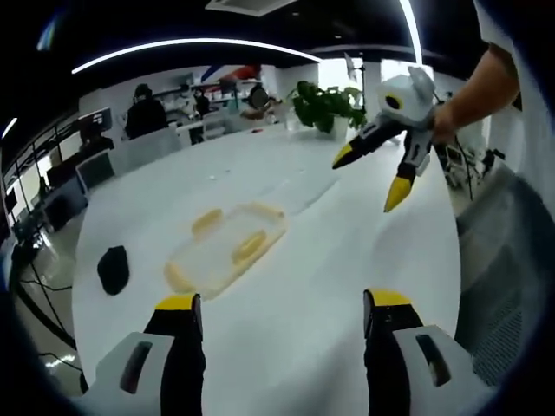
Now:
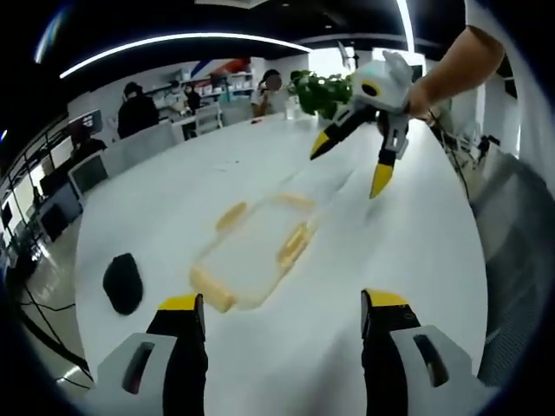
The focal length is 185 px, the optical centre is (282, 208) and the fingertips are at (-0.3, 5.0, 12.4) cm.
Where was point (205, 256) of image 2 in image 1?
[180, 254]
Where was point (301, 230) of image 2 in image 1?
[259, 237]
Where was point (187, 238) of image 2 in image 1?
[170, 237]
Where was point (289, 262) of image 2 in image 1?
[244, 264]
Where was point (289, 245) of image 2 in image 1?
[243, 249]
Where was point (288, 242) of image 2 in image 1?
[242, 246]
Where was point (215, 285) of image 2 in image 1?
[185, 278]
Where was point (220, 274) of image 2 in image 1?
[189, 270]
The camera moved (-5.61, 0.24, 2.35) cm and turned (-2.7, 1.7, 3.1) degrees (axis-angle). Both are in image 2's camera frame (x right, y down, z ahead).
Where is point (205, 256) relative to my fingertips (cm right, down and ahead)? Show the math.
Match in image 1: (180, 254)
Lens distortion: too large to triangulate
Depth by eye ≈ 22.1 cm
Right of the camera ≈ -10.0 cm
Down from the camera ≈ 6.3 cm
From the fingertips = (right, down, depth) - fingertips = (-10.0, 6.3, 22.1) - (-0.3, 5.0, 12.4) = (-9.7, 1.3, 9.7) cm
If I closed now, would that point be between the fingertips? no
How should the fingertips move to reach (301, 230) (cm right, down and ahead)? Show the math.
Match in image 1: (259, 237)
Lens distortion: small
Corrected for the turn = (259, 237) rotated by (2.7, -1.7, -3.1) degrees = (255, 230)
Shift in x = 255 - 301 = -46 px
Pixels from centre = 255 - 282 = -27 px
Depth = (focal length · move right - pixels from centre · move ahead) / shift = (185 · (-5.61) - (-27) · 2.35) / (-46) = (-1037.85 - (-63.45)) / (-46) = -974.4 / (-46) = 21.2 cm
Right of the camera = (x - centre x) · depth / focal length = (301 - 282) · 21.2 / 185 = 2.2 cm
Down from the camera = (y - centre y) · depth / focal length = (230 - 208) · 21.2 / 185 = 2.5 cm
From the fingertips = (right, down, depth) - fingertips = (2.2, 2.5, 21.2) - (-0.3, 5.0, 12.4) = (2.5, -2.5, 8.8) cm
If I closed now, would that point be between the fingertips? no
